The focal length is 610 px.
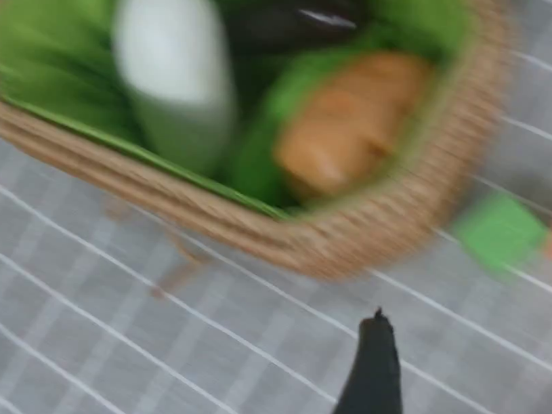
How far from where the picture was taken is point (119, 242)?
1.414 feet

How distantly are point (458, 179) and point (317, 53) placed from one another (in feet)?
0.367

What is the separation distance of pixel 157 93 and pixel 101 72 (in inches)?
2.47

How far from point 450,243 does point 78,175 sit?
0.211 metres

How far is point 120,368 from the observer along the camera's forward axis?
16.21 inches

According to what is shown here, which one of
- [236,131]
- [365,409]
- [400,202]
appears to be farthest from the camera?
[236,131]

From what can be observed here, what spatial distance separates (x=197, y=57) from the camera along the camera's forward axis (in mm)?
340

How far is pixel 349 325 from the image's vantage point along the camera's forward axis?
1.209 ft

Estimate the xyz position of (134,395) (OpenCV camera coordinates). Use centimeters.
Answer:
(-9.2, 12.3, 40.5)

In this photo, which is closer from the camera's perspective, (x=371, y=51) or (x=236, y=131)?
(x=371, y=51)

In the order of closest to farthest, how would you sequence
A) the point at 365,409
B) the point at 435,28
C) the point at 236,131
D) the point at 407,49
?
the point at 365,409, the point at 435,28, the point at 407,49, the point at 236,131

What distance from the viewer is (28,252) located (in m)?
0.455

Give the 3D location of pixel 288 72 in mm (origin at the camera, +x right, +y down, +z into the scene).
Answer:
(8, -79, 359)

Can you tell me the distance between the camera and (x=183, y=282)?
0.409 m

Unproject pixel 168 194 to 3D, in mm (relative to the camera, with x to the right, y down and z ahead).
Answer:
(-49, -6, 287)

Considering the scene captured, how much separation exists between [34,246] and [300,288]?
0.203m

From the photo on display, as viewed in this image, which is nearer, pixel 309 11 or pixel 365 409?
pixel 365 409

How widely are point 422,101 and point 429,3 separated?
47 mm

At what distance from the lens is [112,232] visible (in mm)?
435

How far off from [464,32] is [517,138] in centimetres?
11.4

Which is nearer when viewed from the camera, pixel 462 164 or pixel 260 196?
pixel 462 164

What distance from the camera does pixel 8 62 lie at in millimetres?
344

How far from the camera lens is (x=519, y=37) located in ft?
1.219
